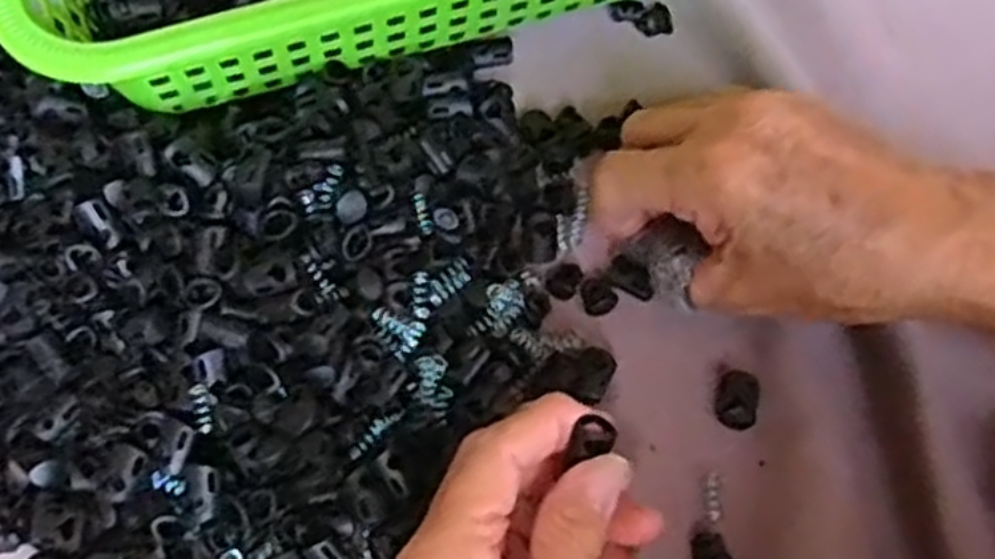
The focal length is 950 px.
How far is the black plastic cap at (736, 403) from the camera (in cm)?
34.7
